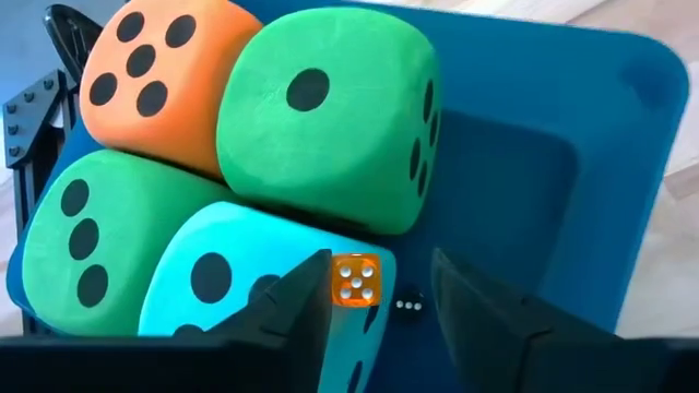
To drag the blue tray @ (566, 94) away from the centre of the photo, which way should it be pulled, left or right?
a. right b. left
a
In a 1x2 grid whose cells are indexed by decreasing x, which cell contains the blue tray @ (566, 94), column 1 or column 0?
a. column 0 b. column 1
a
